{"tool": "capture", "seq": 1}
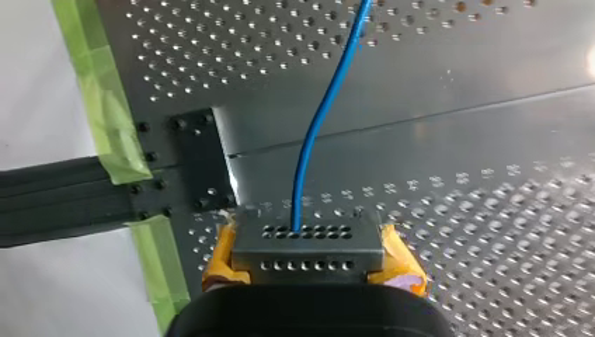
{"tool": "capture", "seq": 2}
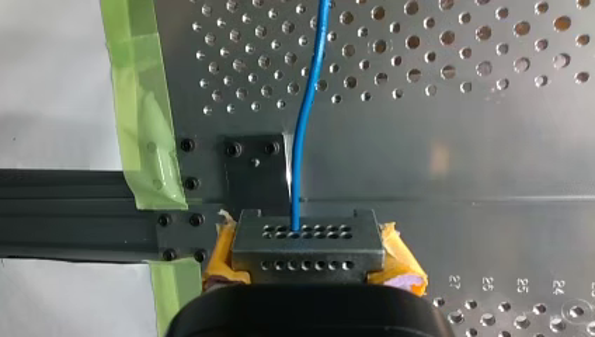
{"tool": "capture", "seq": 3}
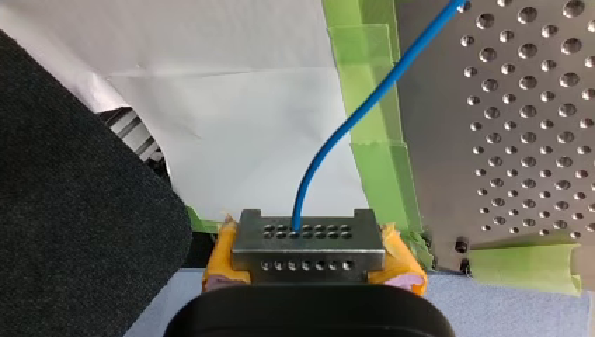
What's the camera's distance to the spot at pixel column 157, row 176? 50 cm
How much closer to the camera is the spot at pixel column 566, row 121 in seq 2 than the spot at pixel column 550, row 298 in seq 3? 13 cm
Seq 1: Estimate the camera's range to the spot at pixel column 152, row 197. 45 cm
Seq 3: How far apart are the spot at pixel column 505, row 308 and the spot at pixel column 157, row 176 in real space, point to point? 39 cm
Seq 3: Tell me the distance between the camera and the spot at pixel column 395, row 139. 31 cm
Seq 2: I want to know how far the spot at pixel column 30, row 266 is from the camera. 41 cm
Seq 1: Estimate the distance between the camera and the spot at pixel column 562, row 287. 36 cm
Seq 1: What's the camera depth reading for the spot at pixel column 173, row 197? 44 cm
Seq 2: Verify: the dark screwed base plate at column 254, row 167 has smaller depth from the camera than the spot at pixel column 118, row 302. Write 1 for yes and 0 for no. 1
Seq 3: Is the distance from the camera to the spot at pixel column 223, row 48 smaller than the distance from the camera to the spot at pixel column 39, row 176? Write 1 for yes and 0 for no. 1
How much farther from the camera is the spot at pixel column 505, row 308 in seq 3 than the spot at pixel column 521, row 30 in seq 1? 7 cm
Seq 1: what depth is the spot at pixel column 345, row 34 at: 36 cm
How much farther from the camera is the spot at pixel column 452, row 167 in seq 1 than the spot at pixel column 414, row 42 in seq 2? 10 cm
